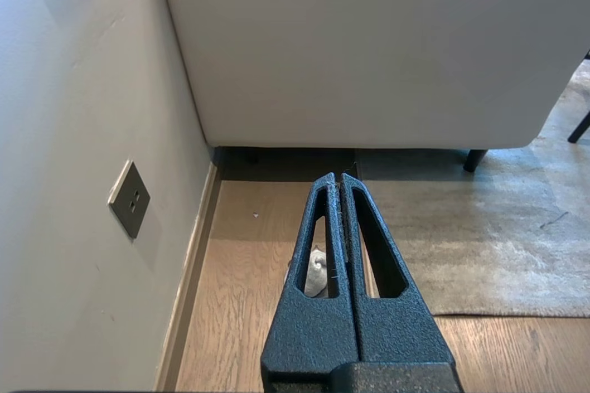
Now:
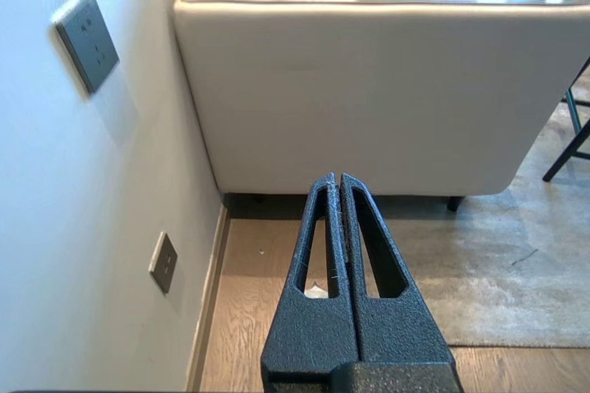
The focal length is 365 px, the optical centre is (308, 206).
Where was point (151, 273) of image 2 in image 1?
[111, 206]
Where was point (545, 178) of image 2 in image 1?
[570, 139]
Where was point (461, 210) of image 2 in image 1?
[479, 172]
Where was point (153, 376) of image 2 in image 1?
[113, 337]
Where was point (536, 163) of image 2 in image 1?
[559, 124]
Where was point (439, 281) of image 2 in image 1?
[458, 245]
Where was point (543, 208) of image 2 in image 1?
[571, 170]
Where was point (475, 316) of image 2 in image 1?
[502, 282]
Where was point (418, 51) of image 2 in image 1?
out of view
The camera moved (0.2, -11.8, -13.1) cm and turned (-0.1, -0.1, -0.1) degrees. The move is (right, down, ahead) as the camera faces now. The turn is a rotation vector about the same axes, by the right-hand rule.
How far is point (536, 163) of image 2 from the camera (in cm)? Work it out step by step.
Same point in image 1: (559, 124)
Lens distortion: small
Without the rotation = (559, 124) rotated by (0.1, 0.1, 0.1) degrees = (560, 124)
Parallax in y = 124 − 163 = -39 px
Pixels from centre = 124 − 206 = -82 px
Depth = (focal length × move down − pixels from centre × move ahead) ÷ parallax = (365 × (-11.8) − (-82) × (-13.1)) ÷ (-39) = (-4307 − 1074.2) ÷ (-39) = -5381.2 ÷ (-39) = 138.0 cm
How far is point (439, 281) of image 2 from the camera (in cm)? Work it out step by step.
Same point in image 1: (458, 245)
Lens distortion: small
Without the rotation = (458, 245) rotated by (0.1, 0.1, 0.1) degrees = (459, 245)
Parallax in y = 245 − 281 = -36 px
Pixels from centre = 245 − 206 = 39 px
Depth = (focal length × move down − pixels from centre × move ahead) ÷ parallax = (365 × (-11.8) − 39 × (-13.1)) ÷ (-36) = (-4307 − (-510.9)) ÷ (-36) = -3796.1 ÷ (-36) = 105.4 cm
